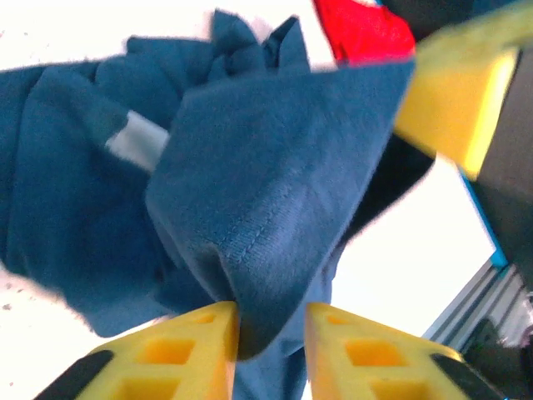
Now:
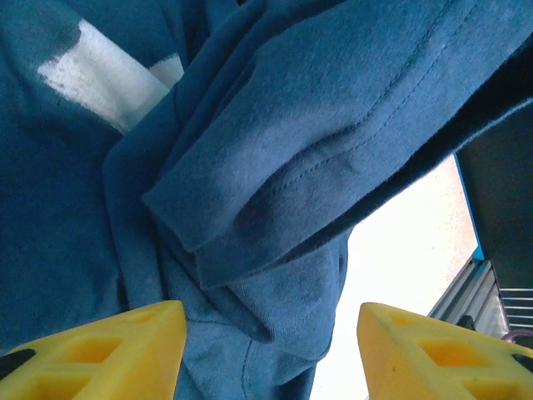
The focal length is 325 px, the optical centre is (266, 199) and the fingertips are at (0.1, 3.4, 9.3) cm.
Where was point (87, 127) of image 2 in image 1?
[133, 172]
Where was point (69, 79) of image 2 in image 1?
[122, 146]
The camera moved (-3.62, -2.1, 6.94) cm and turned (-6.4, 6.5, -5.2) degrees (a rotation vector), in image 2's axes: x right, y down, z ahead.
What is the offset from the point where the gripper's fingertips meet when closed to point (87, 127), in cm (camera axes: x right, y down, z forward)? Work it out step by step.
Match in image 1: (133, 172)
Lens distortion: small
Corrected for the turn = (133, 172) rotated by (6.4, -6.5, 5.2) degrees = (90, 118)
Disparity in y = 118 - 127 = -9 px, too small to triangulate
Depth ≈ 13.6 cm
Right of the camera = (x - centre x) * depth / focal length = (87 - 266) * 13.6 / 325 = -7.5 cm
Down from the camera = (y - centre y) * depth / focal length = (127 - 199) * 13.6 / 325 = -3.0 cm
Offset = (right, down, depth) - fingertips = (-7.5, -3.0, 13.6) - (0.1, 3.4, 9.3) = (-7.6, -6.4, 4.3) cm
Between the fingers? no
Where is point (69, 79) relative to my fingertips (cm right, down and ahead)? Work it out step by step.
Match in image 1: (122, 146)
Lens distortion: small
Corrected for the turn = (122, 146) rotated by (6.4, -6.5, 5.2) degrees = (78, 88)
Disparity in x = 78 - 69 = 9 px, too small to triangulate
Depth ≈ 12.8 cm
Right of the camera ≈ -7.9 cm
Down from the camera ≈ -4.8 cm
Offset = (right, down, depth) - fingertips = (-7.9, -4.8, 12.8) - (0.1, 3.4, 9.3) = (-8.0, -8.2, 3.5) cm
Between the fingers? no
